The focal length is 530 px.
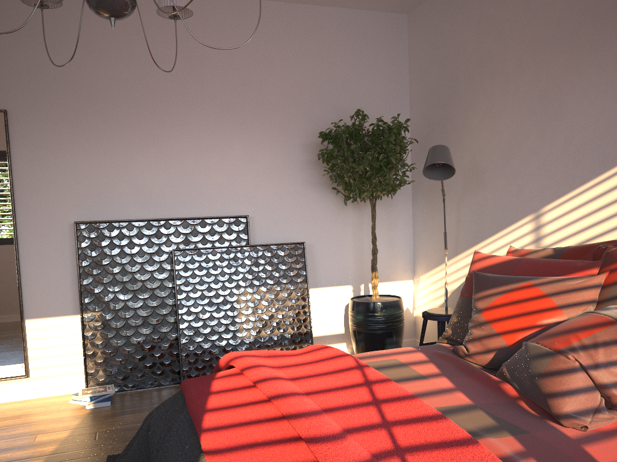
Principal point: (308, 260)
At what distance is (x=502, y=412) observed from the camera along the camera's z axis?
178cm

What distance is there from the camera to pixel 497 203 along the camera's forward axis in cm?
364

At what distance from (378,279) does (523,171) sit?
1.37 metres

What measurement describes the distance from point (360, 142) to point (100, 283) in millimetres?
2159

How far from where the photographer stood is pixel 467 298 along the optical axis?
2.86 metres

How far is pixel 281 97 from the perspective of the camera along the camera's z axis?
4.26 m

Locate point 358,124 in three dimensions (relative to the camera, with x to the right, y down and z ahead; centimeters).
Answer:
(38, -103, 405)

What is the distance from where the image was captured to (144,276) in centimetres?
389

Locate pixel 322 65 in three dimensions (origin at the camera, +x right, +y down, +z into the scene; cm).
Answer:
(11, -159, 435)

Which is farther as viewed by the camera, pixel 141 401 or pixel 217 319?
pixel 217 319

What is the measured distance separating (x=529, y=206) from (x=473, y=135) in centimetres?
77

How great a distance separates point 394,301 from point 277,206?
120 cm

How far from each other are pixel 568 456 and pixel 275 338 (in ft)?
9.20

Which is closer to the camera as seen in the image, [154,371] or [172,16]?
[172,16]

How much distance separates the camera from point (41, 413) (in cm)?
347

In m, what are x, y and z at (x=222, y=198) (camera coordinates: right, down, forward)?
(-0.67, -0.48, 4.15)

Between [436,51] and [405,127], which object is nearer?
[405,127]

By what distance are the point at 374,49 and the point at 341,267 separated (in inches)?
73.2

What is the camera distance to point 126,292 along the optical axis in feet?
12.6

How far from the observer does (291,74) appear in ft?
14.0

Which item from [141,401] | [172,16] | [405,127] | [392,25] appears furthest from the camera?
[392,25]

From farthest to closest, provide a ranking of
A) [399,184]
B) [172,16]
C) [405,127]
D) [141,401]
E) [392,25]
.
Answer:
[392,25]
[399,184]
[405,127]
[141,401]
[172,16]

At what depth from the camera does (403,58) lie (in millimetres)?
4594
